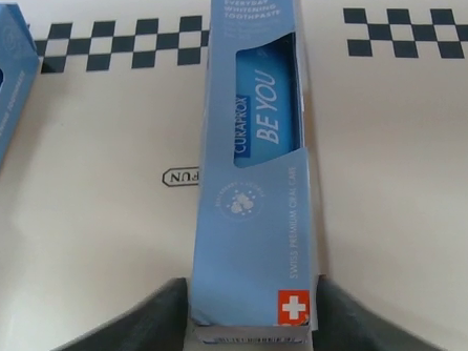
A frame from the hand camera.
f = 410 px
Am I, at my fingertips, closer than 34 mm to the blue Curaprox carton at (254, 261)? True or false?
true
